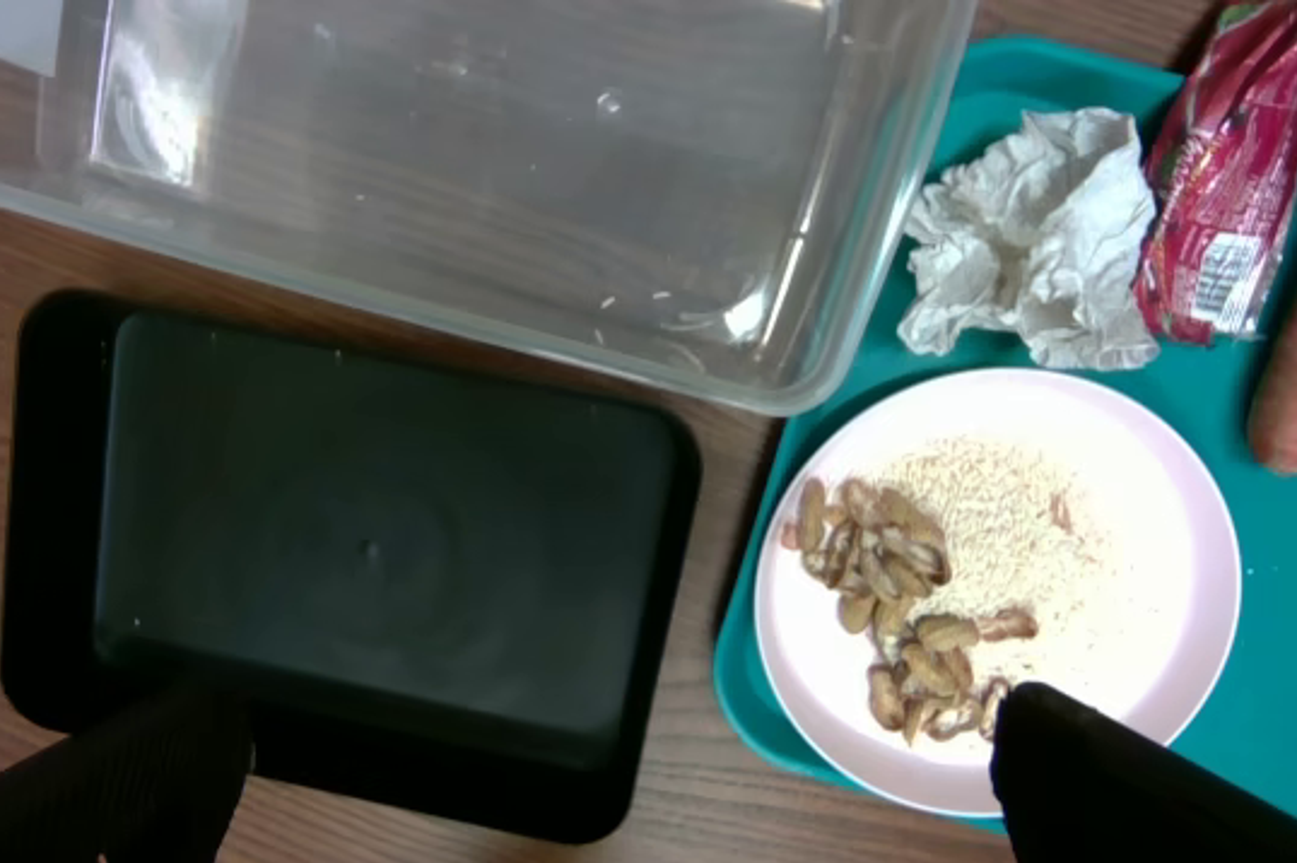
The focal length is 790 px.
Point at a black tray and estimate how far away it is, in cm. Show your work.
Position in the image: (350, 533)
Opposite edges: (11, 503), (663, 636)
Apparent size = sqrt((663 - 11)**2 + (636 - 503)**2) = 665 px
Actual size ~ 27.5 cm
Distance = focal length * actual size / apparent size = 790 * 27.5 / 665 = 32.7 cm
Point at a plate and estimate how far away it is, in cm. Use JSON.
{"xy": [1042, 411], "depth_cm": 30.3}
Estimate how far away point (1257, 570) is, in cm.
31.8
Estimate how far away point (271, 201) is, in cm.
32.3
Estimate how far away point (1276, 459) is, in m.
0.294
